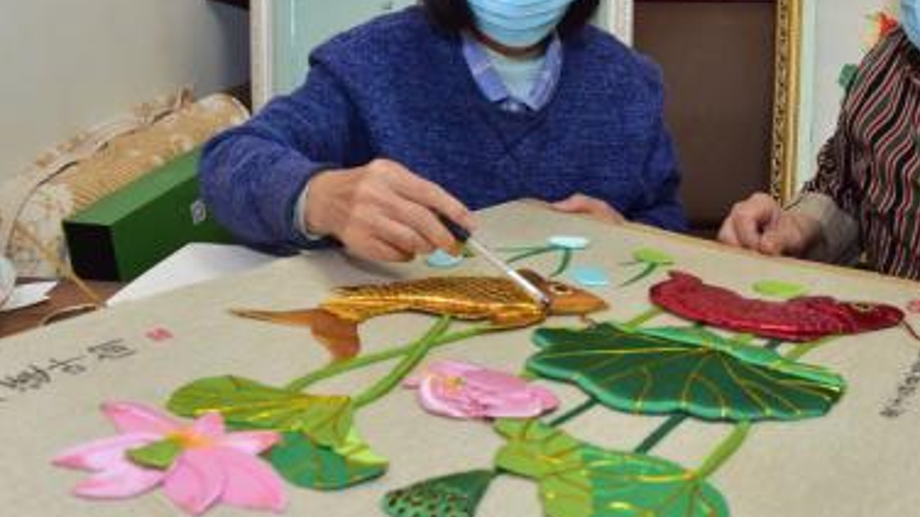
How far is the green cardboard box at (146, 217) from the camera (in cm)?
149.5
